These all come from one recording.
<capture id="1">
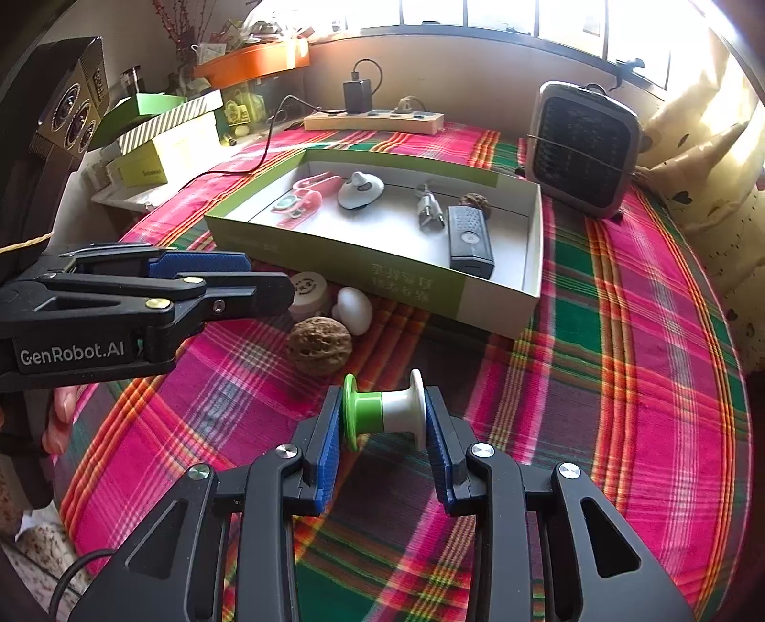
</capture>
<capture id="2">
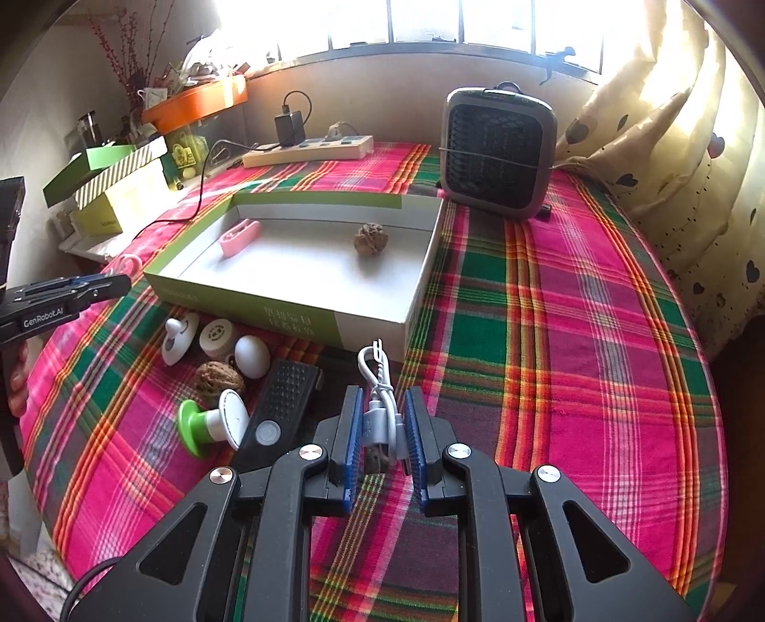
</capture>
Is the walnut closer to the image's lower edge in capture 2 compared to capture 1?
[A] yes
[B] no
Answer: [B]
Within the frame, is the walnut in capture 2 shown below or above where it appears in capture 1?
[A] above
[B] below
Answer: [A]
